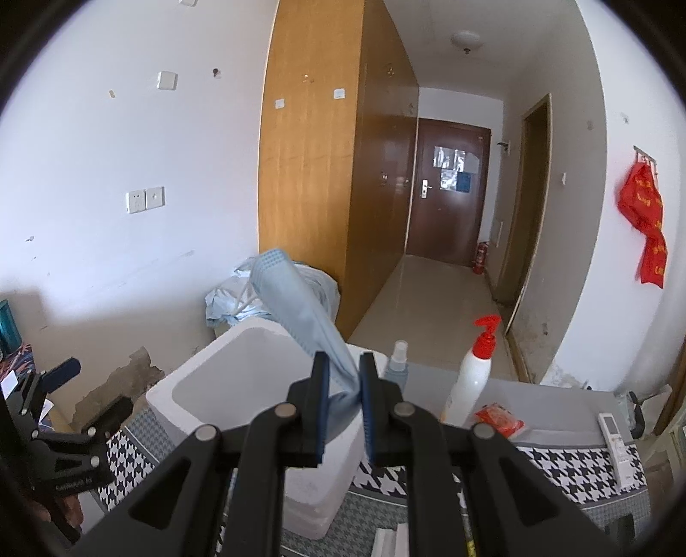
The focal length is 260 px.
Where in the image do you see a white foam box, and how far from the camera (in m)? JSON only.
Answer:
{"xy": [223, 385], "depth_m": 0.259}

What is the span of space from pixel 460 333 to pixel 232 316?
1.688 metres

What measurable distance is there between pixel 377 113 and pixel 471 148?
2295 mm

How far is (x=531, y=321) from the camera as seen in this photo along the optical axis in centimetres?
149.2

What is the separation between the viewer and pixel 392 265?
9.897ft

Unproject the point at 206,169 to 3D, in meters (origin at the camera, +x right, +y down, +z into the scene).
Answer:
(-0.660, -0.592, 1.050)

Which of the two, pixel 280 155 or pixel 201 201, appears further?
pixel 280 155

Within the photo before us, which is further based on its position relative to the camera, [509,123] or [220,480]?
[509,123]

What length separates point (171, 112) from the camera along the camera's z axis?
2.415 ft

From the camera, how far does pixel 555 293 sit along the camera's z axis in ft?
3.909

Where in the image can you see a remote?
(615,441)

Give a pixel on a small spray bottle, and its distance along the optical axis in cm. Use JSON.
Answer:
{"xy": [396, 364], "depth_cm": 35.0}

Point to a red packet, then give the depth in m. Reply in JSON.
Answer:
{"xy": [499, 420], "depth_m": 0.326}

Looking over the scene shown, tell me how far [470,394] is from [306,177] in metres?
1.328

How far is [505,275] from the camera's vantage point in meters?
2.392

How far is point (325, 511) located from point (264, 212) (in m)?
1.570

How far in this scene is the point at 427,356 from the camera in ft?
5.586

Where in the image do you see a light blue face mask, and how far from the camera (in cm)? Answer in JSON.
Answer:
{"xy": [300, 312], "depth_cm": 12.3}

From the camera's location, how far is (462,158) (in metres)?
3.007

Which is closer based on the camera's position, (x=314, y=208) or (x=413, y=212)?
(x=314, y=208)

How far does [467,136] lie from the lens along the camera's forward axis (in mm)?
2853

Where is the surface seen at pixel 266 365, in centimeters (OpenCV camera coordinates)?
(-9.6, 9.3, 31.1)
